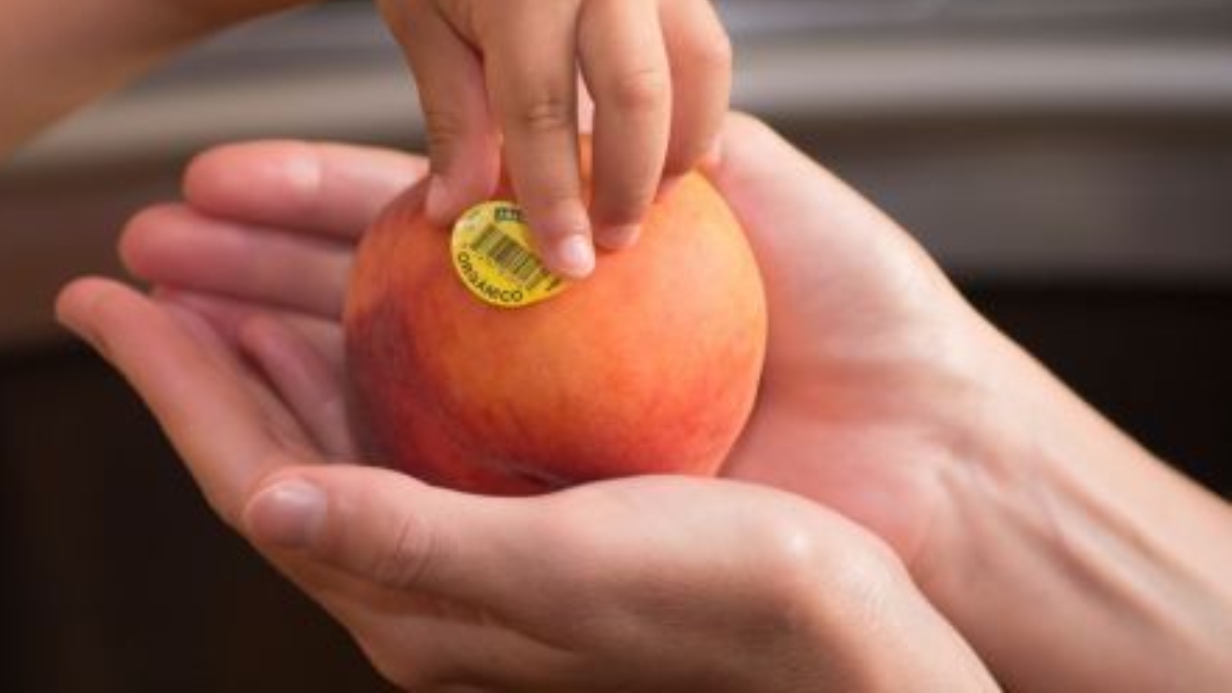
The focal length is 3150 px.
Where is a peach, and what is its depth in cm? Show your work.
Position in the image: (557, 353)
Opposite edges: (350, 375), (764, 336)
Apparent span = sqrt((764 - 350)**2 + (375 - 336)**2) = 416 px
True span ~ 7.4 cm
Distance = focal length * true span / apparent span = 3150 * 7.4 / 416 = 56.0 cm
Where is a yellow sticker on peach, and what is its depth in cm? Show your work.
Position in the image: (501, 258)
Opposite edges: (465, 213), (534, 300)
Apparent span = sqrt((534 - 465)**2 + (300 - 213)**2) = 111 px
True span ~ 1.9 cm
Distance = focal length * true span / apparent span = 3150 * 1.9 / 111 = 53.9 cm
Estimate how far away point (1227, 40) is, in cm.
78.1
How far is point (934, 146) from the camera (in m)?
0.78
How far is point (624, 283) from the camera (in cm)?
55.7
